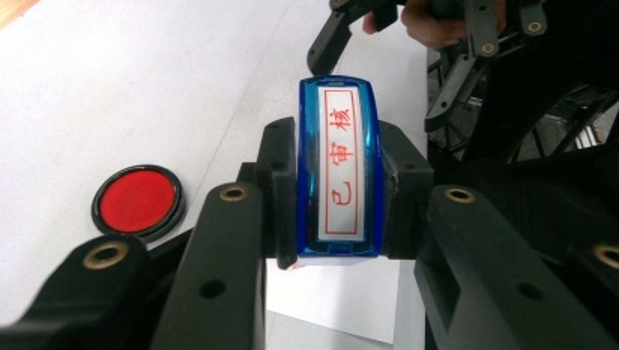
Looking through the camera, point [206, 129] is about 0.318 m away.
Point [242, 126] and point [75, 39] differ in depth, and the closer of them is point [242, 126].
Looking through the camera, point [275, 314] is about 0.231 m away.
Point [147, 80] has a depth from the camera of 0.349 m.
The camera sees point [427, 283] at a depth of 0.082 m.
